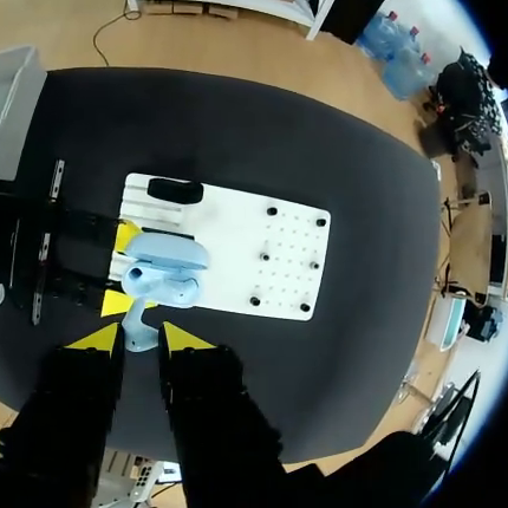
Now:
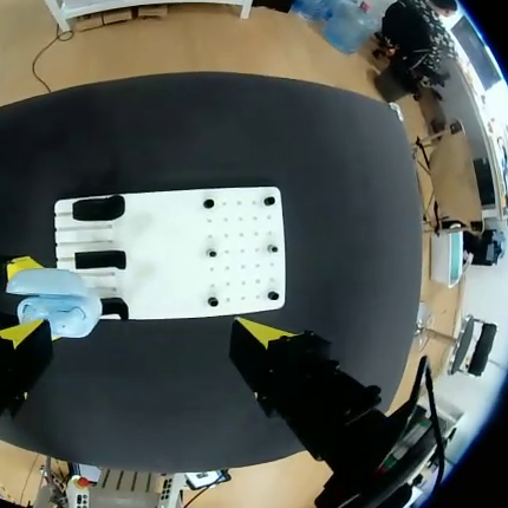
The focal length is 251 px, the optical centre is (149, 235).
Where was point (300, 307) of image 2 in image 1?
[323, 324]
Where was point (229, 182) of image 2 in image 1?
[289, 196]
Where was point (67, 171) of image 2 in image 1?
[144, 148]
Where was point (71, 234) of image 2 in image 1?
[138, 208]
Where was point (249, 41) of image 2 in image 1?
[311, 64]
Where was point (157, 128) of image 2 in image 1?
[238, 130]
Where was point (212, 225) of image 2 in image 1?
[269, 231]
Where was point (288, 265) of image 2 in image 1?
[323, 284]
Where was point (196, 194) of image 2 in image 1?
[262, 200]
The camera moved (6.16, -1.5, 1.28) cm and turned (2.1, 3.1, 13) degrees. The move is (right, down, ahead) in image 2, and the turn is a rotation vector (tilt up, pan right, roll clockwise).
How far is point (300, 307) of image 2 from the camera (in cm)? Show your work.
Match in image 1: (323, 324)
Lens distortion: too large to triangulate
Depth by eye ≈ 28.8 cm
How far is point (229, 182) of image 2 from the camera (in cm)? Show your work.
Match in image 1: (289, 196)
Lens distortion: too large to triangulate
Depth by eye ≈ 30.4 cm
